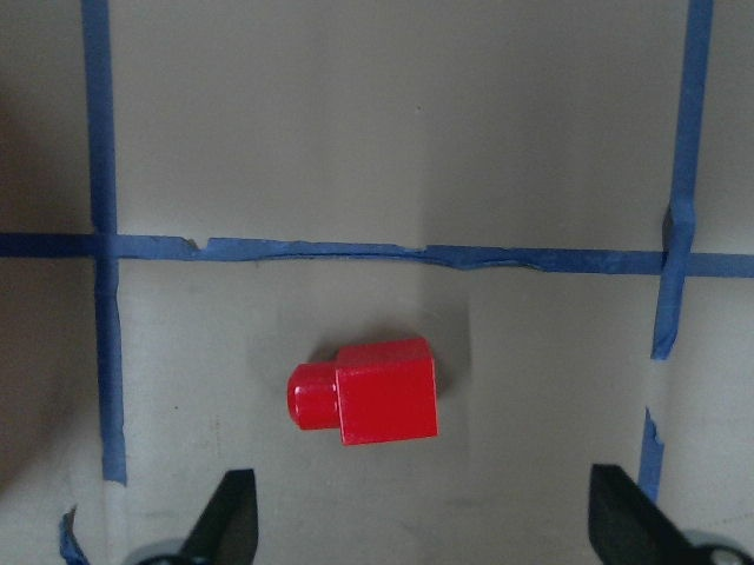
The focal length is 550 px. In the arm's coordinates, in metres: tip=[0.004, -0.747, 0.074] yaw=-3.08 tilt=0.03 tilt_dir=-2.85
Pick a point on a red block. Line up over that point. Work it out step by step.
Red block: pixel (375, 393)
Spot straight below the gripper: (407, 424)
Offset right in the picture ≈ -0.011 m
Offset up in the picture ≈ 0.013 m
Picture right, in the arm's axes = (cos(yaw), sin(yaw)) = (cos(-3.08), sin(-3.08)) = (-0.998, -0.062)
Picture up, in the arm's axes = (-sin(yaw), cos(yaw)) = (0.062, -0.998)
Move = offset right × picture right + offset up × picture up = -0.011 × (-0.998, -0.062) + 0.013 × (0.062, -0.998) = (0.012, -0.012) m
Target = tip + move = (0.004, -0.747) + (0.012, -0.012) = (0.016, -0.759) m
Distance to move = √(0.012² + (-0.012)²) = 0.017 m
Lined up before moving (within 0.02 m)? 0.017 < 0.02, so yes
